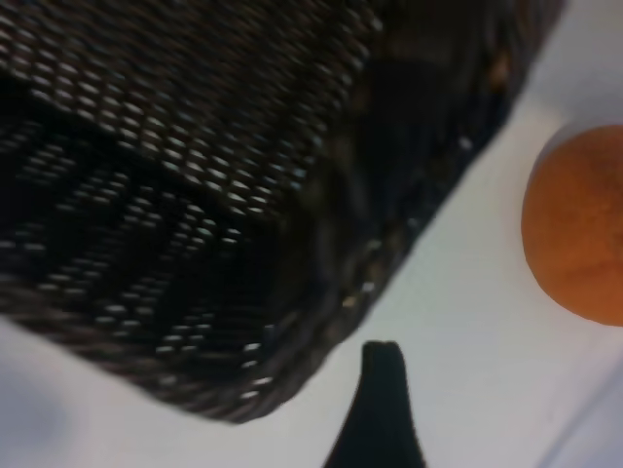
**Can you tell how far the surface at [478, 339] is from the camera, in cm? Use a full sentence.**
Relative to the camera, the surface at [478, 339] sits at a depth of 24.2 cm.

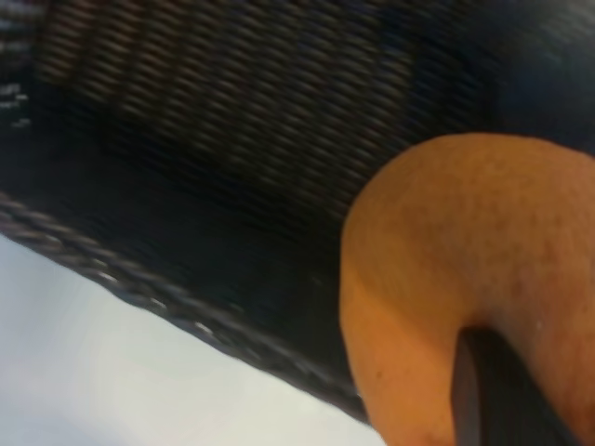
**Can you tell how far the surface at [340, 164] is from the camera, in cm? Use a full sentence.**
Relative to the camera, the surface at [340, 164] sits at a depth of 22.5 cm.

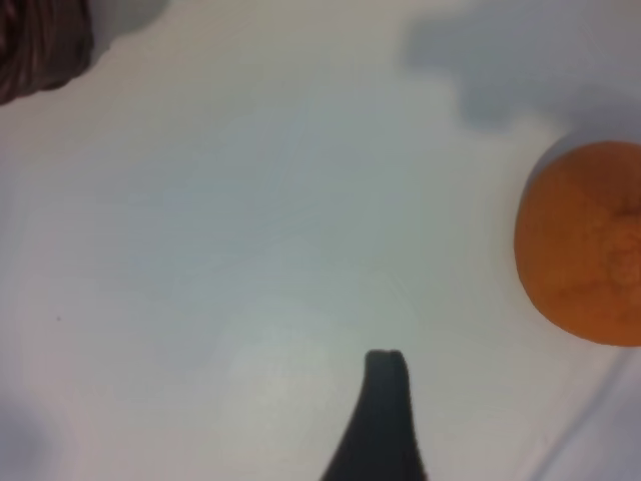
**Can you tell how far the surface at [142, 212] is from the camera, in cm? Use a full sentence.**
Relative to the camera, the surface at [142, 212] sits at a depth of 24.5 cm.

